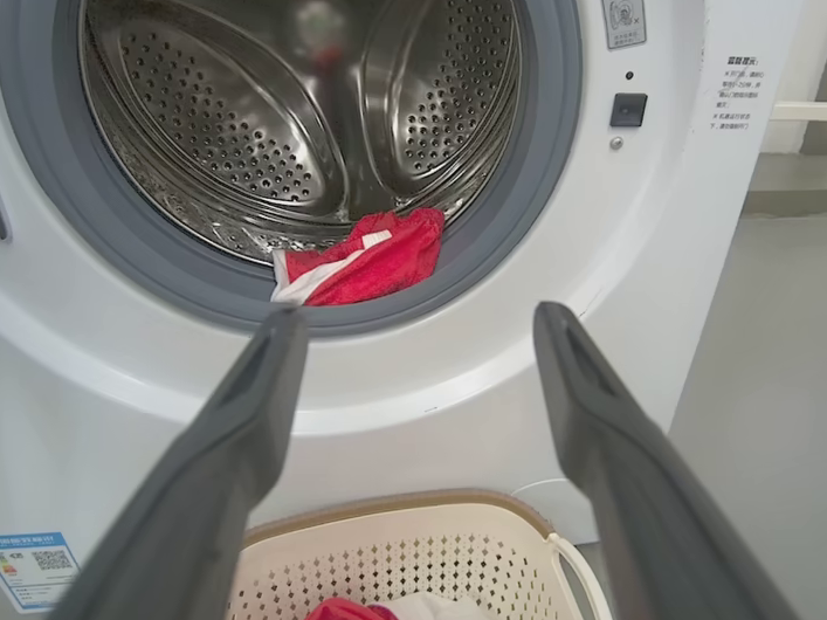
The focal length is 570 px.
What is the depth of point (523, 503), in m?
0.477
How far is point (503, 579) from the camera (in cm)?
50.7
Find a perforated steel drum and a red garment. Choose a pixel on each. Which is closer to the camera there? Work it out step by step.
Perforated steel drum: pixel (304, 52), depth: about 64.3 cm
Red garment: pixel (377, 262), depth: about 41.4 cm
Depths: 41.4 < 64.3
Closer: red garment
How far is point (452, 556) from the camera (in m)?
0.507
